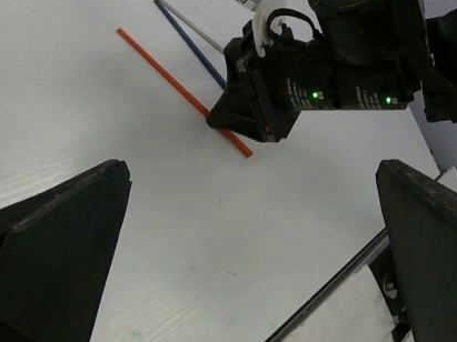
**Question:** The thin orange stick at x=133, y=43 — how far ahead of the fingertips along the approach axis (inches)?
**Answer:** Roughly 9 in

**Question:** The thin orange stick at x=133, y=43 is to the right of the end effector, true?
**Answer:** No

